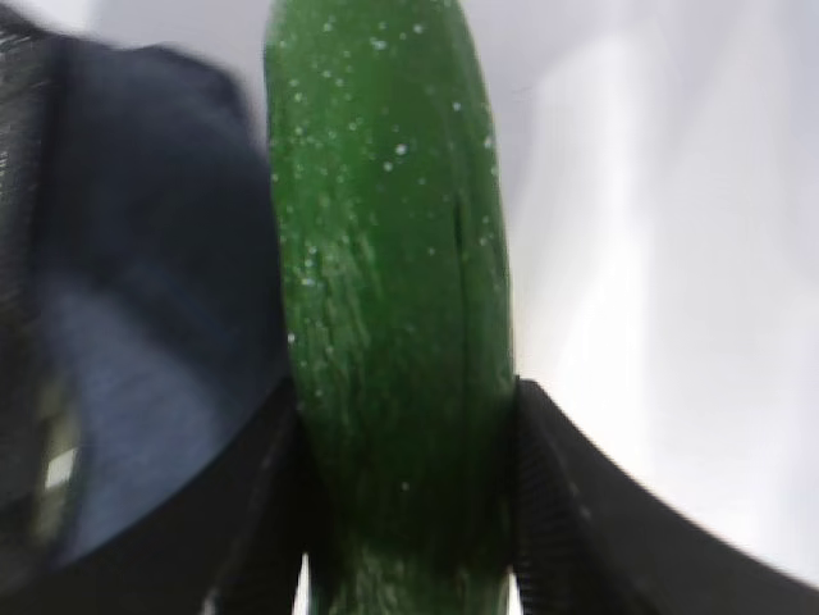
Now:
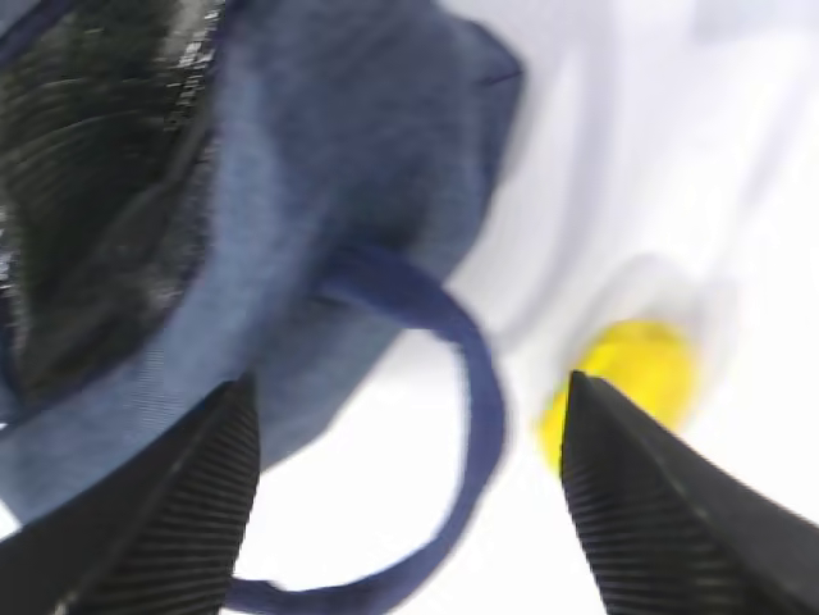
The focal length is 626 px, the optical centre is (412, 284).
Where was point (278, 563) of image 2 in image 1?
out of view
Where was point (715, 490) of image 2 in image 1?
on the gripper
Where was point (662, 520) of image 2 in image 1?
on the gripper
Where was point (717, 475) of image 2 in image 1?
on the gripper
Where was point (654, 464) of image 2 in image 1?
on the gripper
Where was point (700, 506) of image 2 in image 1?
on the gripper
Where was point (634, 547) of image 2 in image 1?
on the gripper
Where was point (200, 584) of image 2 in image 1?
on the gripper
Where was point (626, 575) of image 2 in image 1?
on the gripper
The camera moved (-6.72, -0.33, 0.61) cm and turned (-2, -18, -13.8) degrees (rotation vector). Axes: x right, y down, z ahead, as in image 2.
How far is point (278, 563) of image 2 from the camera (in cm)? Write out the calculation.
In image 1: out of view, so can't triangulate
Depth ≈ 43.5 cm
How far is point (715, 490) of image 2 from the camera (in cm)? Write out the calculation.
In image 1: it moves with the camera, so can't triangulate
Depth ≈ 8.0 cm
